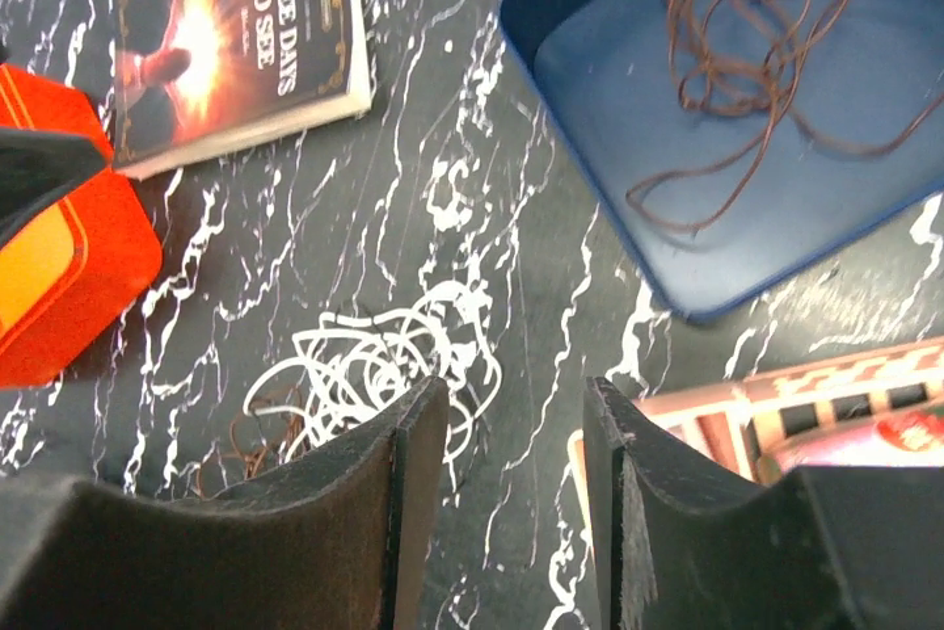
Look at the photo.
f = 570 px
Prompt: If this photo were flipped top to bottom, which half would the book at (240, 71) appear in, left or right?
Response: Left.

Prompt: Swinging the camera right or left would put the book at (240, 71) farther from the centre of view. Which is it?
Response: Right.

